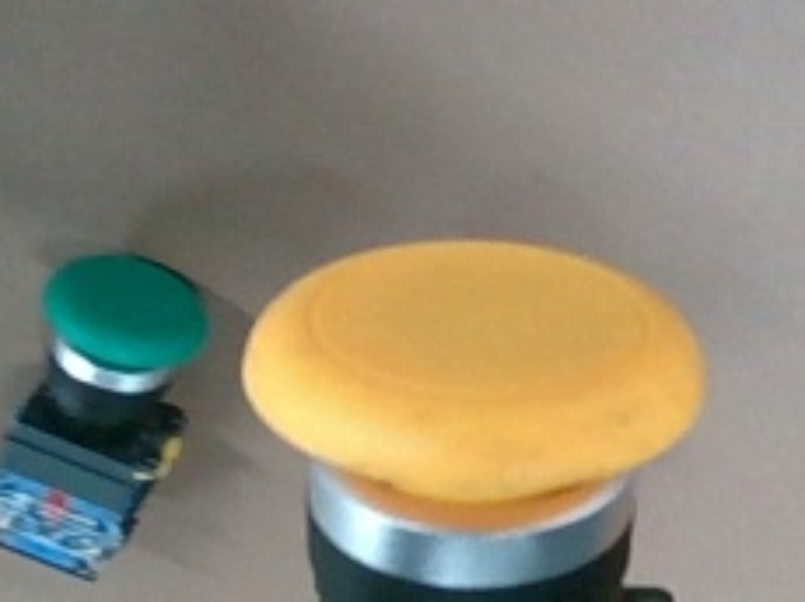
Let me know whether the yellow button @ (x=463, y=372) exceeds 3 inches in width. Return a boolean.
false
